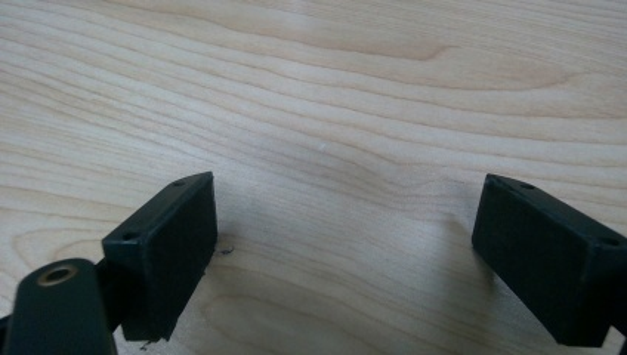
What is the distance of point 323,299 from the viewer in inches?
3.76

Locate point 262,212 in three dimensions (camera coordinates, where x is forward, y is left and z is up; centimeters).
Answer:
(10.8, 1.7, -1.2)

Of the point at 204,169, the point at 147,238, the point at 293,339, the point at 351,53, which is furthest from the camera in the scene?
the point at 351,53

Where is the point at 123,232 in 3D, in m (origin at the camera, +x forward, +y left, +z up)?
(0.061, 0.036, -0.011)

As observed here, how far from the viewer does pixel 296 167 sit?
115 mm

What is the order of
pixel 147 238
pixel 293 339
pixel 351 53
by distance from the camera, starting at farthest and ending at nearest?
pixel 351 53
pixel 293 339
pixel 147 238

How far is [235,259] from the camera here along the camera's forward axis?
0.101 m

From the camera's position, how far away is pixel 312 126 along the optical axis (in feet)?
0.403

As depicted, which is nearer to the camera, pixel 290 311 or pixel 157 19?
pixel 290 311

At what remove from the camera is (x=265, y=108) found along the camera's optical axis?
4.99 inches

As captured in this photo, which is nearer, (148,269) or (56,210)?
(148,269)

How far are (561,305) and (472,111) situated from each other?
82mm

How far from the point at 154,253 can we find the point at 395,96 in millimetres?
104

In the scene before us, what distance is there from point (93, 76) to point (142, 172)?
56 mm

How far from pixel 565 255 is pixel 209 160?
105 mm

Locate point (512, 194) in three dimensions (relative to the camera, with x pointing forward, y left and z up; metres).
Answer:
(0.077, -0.048, -0.004)

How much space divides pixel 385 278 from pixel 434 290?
15mm

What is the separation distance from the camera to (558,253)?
0.064 m

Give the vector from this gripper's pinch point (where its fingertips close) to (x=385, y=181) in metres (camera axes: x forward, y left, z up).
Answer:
(0.000, -0.016, 0.005)

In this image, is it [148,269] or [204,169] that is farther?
[204,169]

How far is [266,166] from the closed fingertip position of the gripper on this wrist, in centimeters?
2.8

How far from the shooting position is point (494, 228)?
0.271 feet

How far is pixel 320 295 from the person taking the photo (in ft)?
0.315

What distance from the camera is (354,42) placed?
144 millimetres

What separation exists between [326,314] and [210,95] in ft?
0.306

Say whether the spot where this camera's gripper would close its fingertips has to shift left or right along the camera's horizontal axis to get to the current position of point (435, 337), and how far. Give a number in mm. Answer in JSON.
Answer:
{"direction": "right", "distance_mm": 26}

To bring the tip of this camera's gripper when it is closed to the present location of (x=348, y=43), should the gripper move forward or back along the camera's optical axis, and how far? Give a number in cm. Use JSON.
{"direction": "forward", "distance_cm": 3.1}
